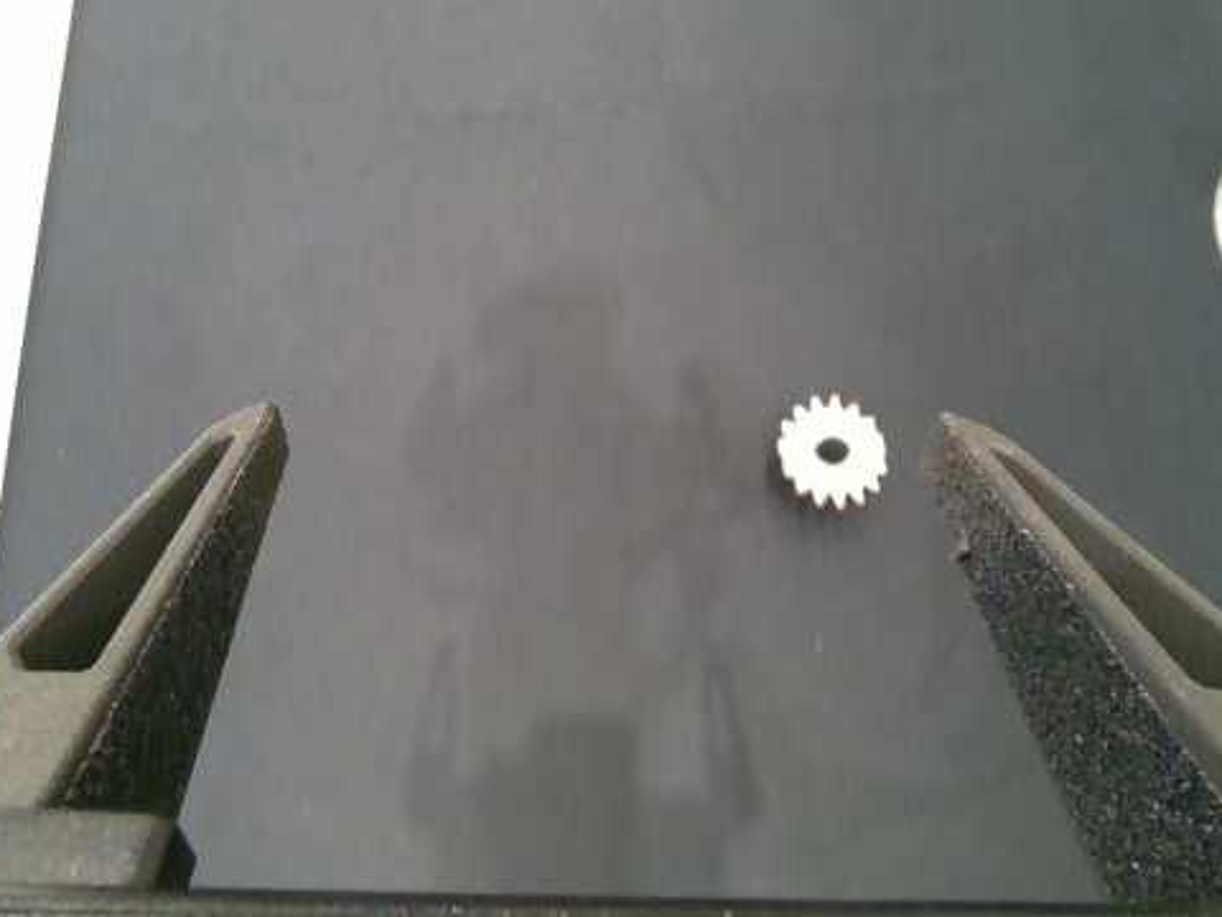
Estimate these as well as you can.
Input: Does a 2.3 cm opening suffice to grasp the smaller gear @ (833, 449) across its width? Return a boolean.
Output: false
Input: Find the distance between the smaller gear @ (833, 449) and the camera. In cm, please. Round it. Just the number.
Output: 34
